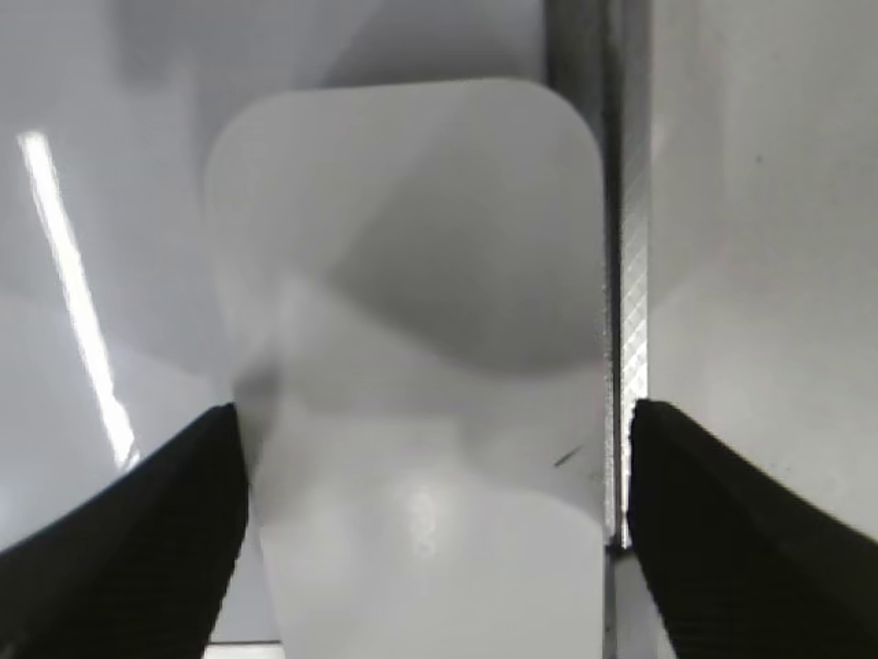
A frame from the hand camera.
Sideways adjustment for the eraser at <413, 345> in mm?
Left: 3 mm.

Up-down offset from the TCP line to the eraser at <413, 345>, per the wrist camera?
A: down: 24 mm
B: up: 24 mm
B: up: 24 mm

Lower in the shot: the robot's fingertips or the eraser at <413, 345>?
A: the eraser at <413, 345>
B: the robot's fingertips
B: the robot's fingertips

